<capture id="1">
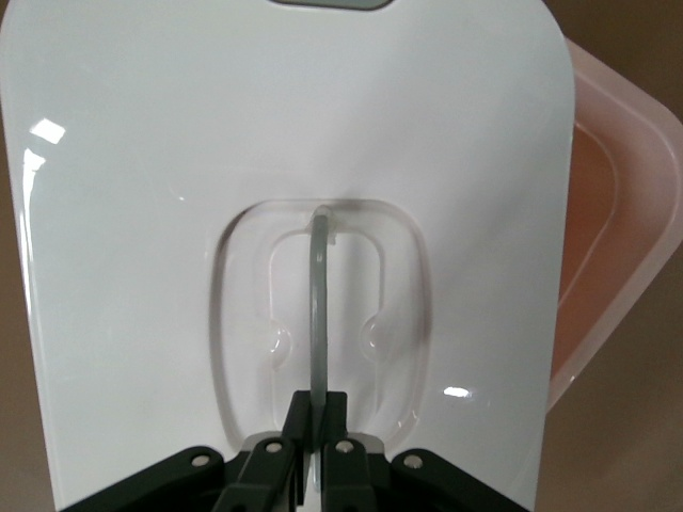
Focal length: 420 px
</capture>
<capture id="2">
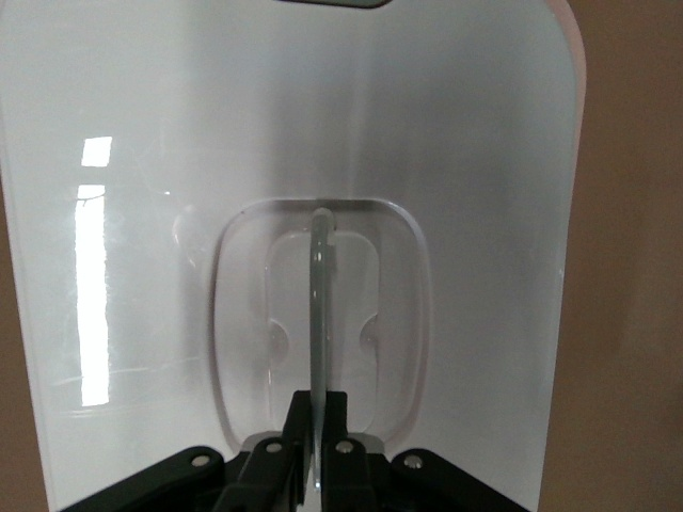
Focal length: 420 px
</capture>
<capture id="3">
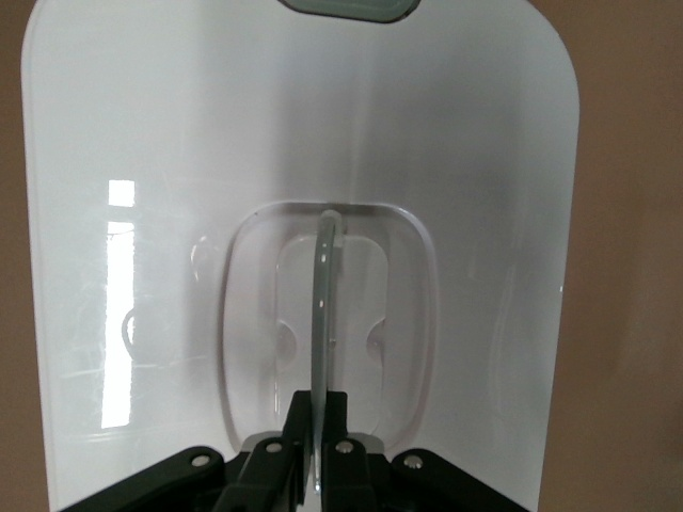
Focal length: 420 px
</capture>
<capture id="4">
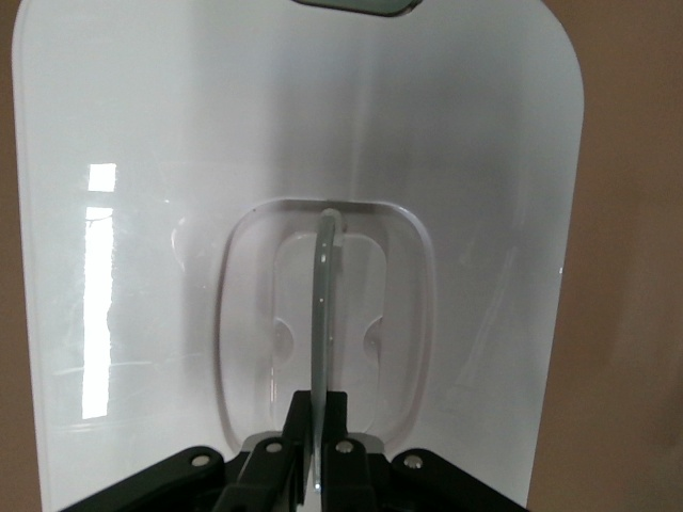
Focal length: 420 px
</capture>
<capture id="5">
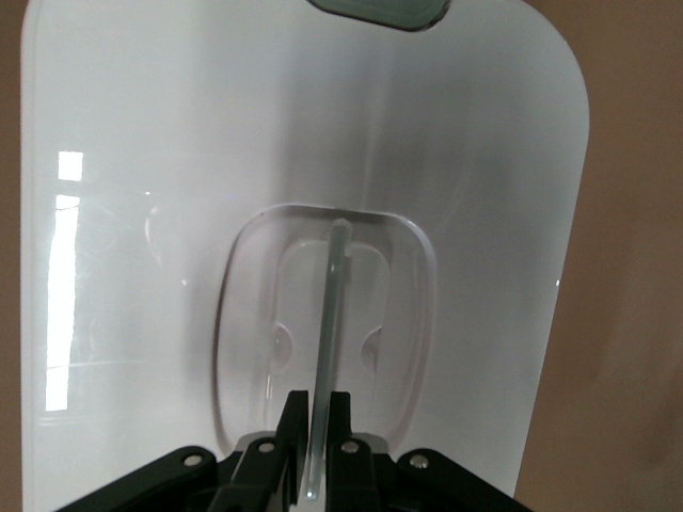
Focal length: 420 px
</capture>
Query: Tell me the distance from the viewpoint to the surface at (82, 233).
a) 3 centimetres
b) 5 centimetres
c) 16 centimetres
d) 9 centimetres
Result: c) 16 centimetres
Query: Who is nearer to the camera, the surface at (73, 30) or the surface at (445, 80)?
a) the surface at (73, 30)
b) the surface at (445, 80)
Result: a) the surface at (73, 30)
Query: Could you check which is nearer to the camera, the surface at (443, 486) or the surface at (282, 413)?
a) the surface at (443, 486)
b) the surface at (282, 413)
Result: a) the surface at (443, 486)
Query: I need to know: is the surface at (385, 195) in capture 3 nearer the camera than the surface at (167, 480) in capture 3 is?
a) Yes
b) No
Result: b) No
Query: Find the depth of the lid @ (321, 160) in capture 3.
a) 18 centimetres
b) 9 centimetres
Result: a) 18 centimetres
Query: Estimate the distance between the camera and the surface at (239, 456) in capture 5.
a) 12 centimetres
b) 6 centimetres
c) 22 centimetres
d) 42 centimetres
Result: a) 12 centimetres
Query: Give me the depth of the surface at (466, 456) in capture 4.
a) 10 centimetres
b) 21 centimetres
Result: b) 21 centimetres
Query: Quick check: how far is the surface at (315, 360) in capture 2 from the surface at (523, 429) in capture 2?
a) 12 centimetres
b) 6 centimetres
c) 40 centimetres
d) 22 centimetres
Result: a) 12 centimetres
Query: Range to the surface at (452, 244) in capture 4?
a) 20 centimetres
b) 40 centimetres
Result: a) 20 centimetres
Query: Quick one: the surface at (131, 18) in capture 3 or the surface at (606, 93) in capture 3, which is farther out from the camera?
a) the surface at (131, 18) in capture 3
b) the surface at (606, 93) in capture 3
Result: b) the surface at (606, 93) in capture 3
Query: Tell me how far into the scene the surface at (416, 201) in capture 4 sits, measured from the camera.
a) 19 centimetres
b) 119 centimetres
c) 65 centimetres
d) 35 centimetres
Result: a) 19 centimetres
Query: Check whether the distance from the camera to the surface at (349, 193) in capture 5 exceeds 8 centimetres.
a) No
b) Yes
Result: b) Yes
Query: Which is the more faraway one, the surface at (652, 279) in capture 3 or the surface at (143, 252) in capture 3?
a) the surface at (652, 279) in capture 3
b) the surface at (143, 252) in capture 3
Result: a) the surface at (652, 279) in capture 3
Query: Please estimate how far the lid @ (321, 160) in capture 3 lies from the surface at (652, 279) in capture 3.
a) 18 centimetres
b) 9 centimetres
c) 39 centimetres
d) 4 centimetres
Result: c) 39 centimetres
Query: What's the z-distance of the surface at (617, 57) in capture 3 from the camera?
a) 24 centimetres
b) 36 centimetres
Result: b) 36 centimetres
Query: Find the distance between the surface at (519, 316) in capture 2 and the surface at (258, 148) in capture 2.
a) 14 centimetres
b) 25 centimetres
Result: a) 14 centimetres
